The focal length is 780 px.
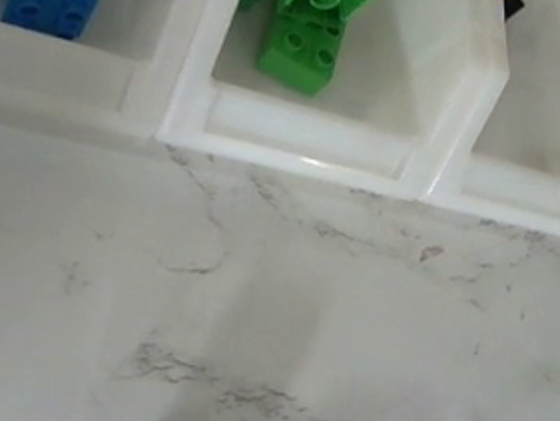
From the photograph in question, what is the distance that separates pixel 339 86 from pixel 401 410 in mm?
150

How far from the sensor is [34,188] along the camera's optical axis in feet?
0.981

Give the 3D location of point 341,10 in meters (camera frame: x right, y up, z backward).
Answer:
(0.028, 0.090, -0.345)

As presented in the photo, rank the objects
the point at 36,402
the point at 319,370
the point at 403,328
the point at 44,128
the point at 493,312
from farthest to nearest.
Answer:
the point at 493,312
the point at 403,328
the point at 319,370
the point at 44,128
the point at 36,402

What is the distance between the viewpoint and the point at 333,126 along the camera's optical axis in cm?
31.3

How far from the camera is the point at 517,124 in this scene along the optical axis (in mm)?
425

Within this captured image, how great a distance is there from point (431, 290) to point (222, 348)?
0.357 ft

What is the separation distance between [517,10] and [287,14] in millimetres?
181

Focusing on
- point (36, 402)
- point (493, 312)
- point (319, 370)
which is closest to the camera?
point (36, 402)

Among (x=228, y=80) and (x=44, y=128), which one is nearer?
(x=44, y=128)

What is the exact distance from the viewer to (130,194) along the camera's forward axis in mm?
316

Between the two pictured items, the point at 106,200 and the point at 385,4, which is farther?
the point at 385,4

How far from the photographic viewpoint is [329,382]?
0.331 meters

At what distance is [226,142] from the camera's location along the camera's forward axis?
30.5 cm

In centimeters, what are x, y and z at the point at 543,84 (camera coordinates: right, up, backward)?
(15.4, 7.3, -44.5)

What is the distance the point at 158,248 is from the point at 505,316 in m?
0.177

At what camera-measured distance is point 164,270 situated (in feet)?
1.028

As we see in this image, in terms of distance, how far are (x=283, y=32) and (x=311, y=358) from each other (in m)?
0.140

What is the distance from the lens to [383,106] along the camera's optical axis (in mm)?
362

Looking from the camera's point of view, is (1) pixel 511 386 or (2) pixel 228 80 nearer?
(2) pixel 228 80

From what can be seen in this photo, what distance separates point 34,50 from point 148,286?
99 mm

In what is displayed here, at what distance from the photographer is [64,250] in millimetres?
298

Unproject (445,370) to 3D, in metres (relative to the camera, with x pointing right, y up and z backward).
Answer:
(0.075, -0.072, -0.360)
